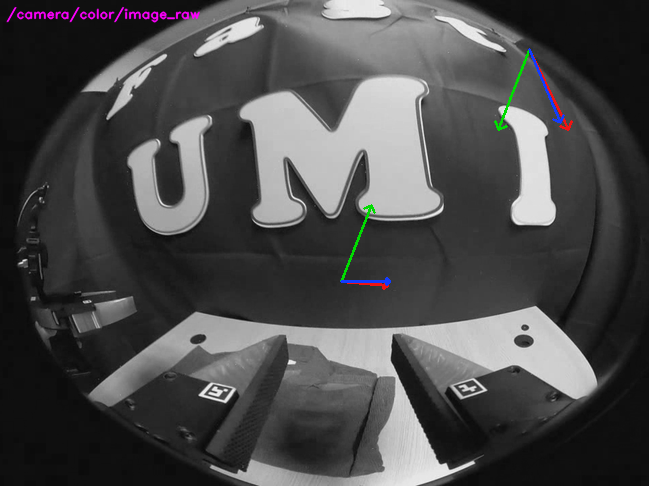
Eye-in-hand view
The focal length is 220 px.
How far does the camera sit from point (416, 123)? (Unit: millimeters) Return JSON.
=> {"value_mm": 288}
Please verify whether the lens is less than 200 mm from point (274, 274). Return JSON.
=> {"value": false}
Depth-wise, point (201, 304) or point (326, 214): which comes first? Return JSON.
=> {"value": "point (326, 214)"}
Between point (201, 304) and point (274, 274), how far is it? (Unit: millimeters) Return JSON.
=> {"value_mm": 350}
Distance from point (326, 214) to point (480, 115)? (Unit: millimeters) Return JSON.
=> {"value_mm": 376}
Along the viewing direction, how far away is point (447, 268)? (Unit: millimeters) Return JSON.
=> {"value_mm": 381}
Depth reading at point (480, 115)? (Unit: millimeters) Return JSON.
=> {"value_mm": 253}
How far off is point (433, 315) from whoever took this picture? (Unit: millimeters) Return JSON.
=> {"value_mm": 444}
